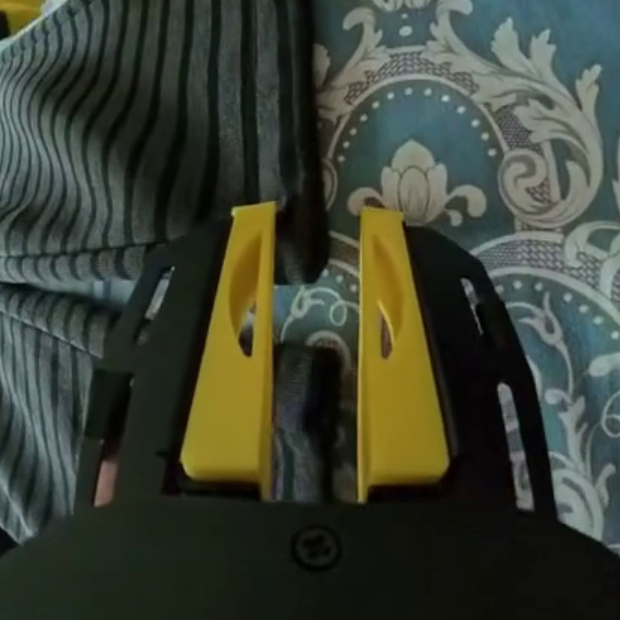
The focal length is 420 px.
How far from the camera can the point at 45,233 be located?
255 millimetres

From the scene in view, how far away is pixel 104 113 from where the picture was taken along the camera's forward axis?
0.775 feet

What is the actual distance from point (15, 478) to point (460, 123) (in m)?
0.41

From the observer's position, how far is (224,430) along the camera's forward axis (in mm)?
69

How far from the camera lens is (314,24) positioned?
179 mm

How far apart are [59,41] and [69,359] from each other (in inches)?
10.67

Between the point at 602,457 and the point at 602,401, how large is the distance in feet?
0.07

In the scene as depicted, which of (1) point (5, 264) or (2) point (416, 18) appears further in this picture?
(1) point (5, 264)

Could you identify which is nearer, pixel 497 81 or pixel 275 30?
pixel 497 81

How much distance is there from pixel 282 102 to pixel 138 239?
10.5 cm

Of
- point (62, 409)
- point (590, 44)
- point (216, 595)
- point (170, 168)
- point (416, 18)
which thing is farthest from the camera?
point (62, 409)

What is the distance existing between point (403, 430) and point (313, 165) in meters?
0.14

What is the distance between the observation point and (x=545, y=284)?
0.14 metres

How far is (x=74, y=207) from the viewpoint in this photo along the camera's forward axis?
246 millimetres

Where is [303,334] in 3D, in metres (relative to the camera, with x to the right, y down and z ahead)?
(-0.003, 0.011, 0.189)

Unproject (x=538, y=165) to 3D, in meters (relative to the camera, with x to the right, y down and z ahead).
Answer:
(0.087, -0.051, 0.139)

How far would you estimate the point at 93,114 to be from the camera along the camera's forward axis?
0.787 ft

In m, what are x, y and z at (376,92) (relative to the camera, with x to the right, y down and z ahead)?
(0.029, -0.094, 0.166)

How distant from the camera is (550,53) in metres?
0.13

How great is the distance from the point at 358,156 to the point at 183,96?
113 mm

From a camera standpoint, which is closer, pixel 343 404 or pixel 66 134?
pixel 343 404

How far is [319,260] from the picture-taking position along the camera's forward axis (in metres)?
0.18

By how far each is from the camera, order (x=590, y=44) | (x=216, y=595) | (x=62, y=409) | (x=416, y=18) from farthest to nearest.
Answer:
(x=62, y=409) > (x=416, y=18) > (x=590, y=44) > (x=216, y=595)
